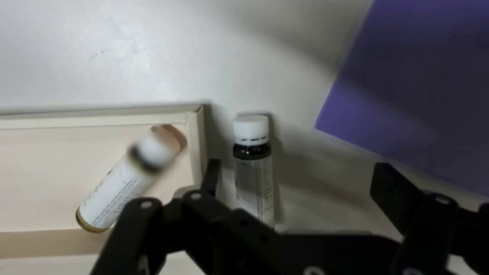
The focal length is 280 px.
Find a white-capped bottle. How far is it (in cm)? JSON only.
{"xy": [252, 150], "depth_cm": 16.2}
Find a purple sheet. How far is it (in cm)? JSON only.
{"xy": [406, 107], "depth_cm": 17.5}
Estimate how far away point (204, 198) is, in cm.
11.5
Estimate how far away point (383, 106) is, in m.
0.17
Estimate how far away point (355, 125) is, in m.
0.18
